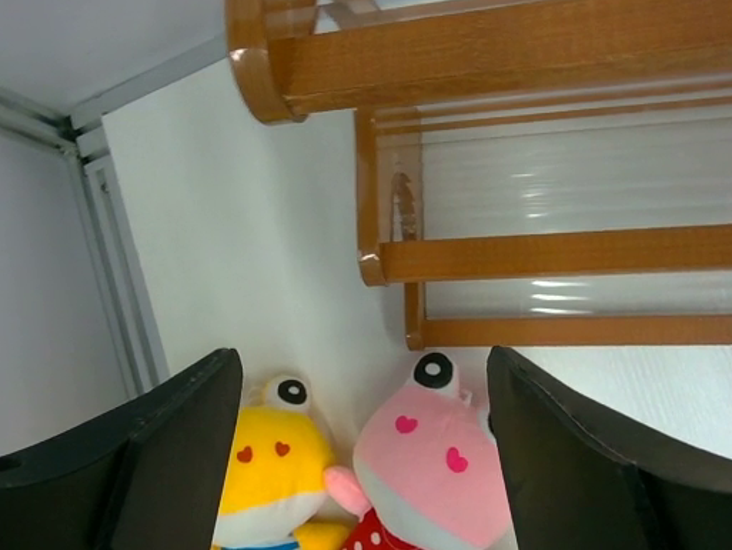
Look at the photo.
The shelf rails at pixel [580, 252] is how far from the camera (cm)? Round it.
26 cm
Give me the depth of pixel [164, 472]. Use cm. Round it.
9 cm
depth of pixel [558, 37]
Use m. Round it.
0.14 m
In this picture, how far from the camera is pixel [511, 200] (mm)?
421 mm
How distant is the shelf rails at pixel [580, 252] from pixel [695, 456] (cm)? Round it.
20 cm
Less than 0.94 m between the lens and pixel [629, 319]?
yes
